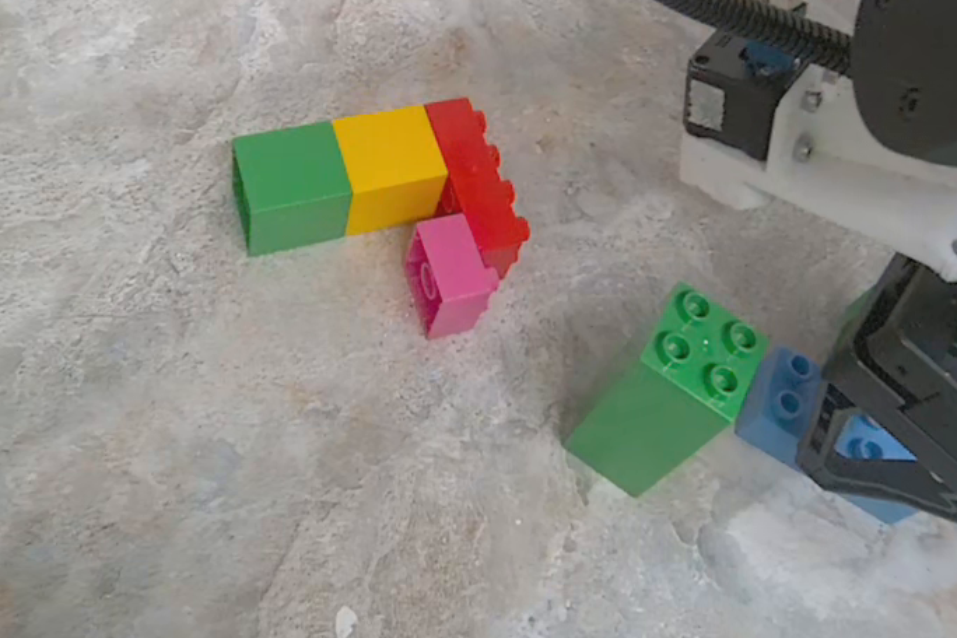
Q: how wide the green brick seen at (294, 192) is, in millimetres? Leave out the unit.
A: 40
